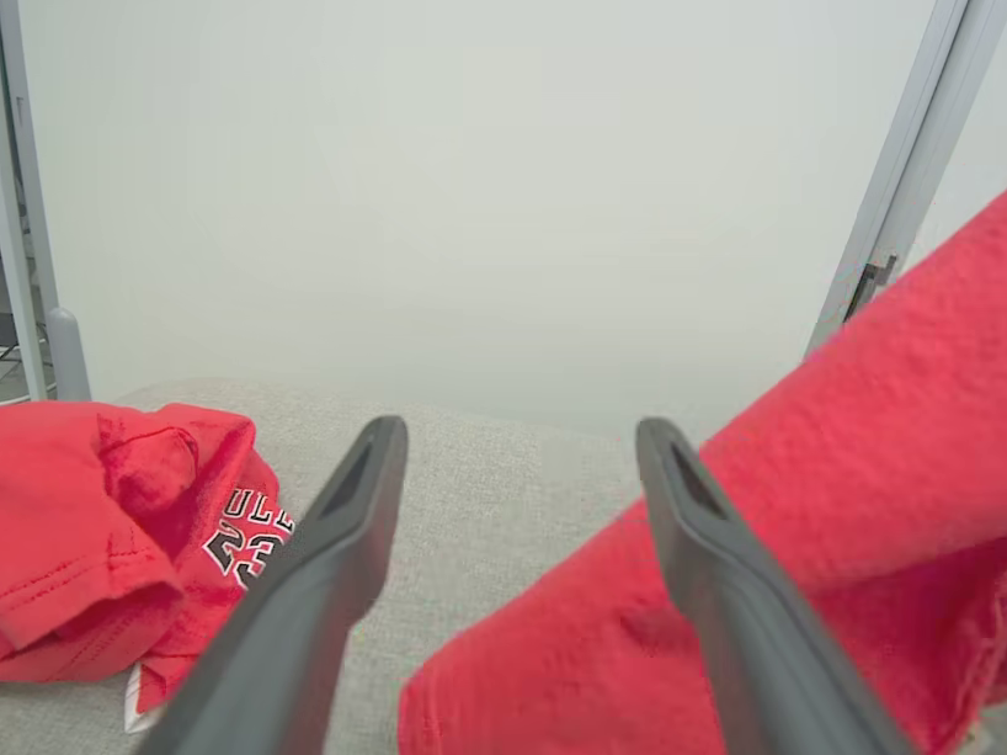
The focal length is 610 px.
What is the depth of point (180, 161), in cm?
69.5
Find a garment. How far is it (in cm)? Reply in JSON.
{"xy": [35, 542], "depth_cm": 20.0}
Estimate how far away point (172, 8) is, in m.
0.624
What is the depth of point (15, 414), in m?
0.241
